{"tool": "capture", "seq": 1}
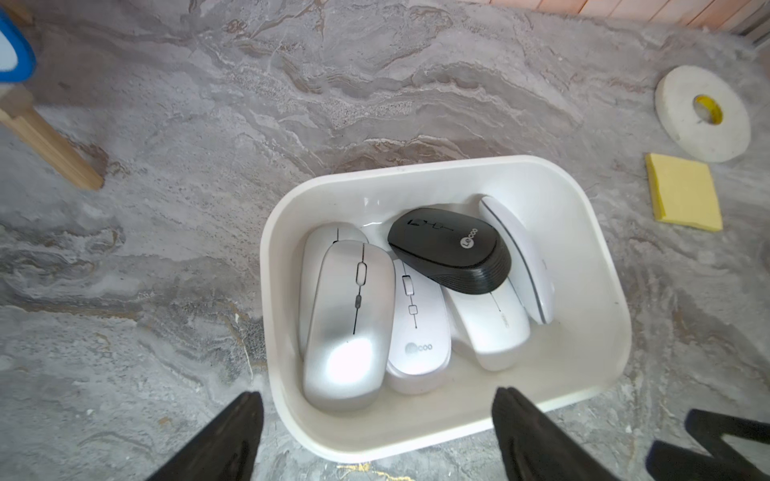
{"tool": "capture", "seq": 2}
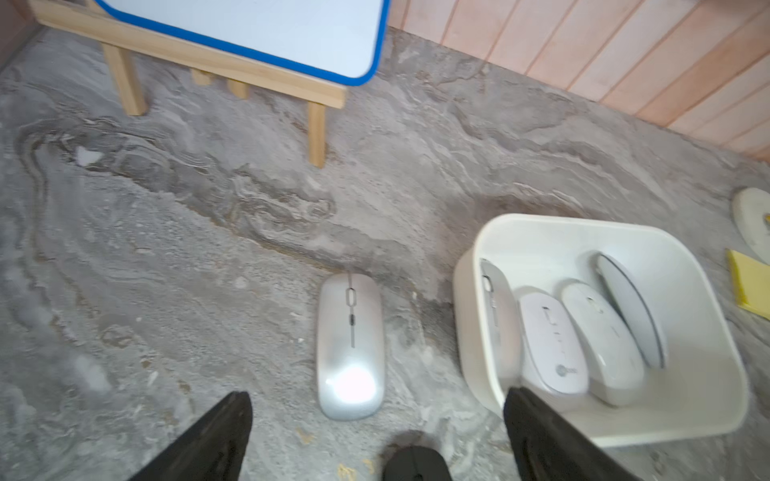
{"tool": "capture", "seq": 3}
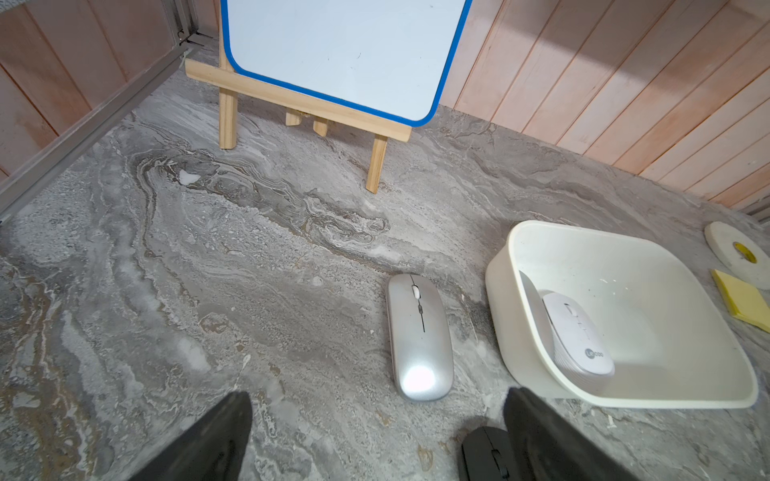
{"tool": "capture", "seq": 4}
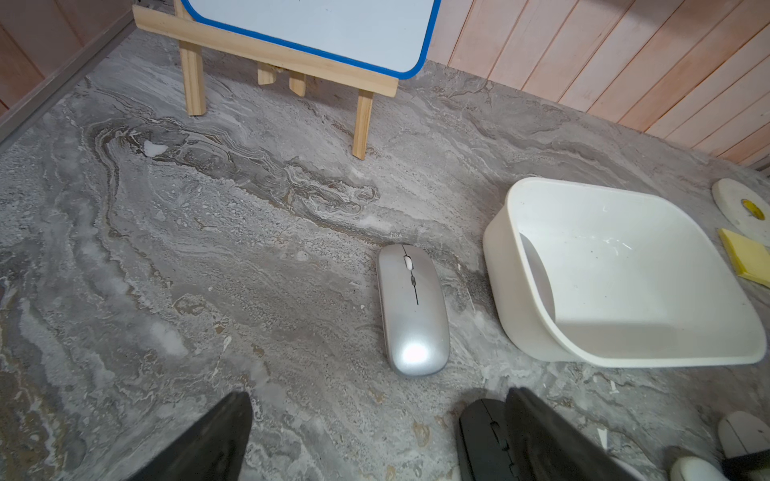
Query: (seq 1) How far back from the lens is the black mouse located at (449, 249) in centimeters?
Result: 19.9 cm
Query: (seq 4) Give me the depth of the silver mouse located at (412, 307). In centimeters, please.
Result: 22.0 cm
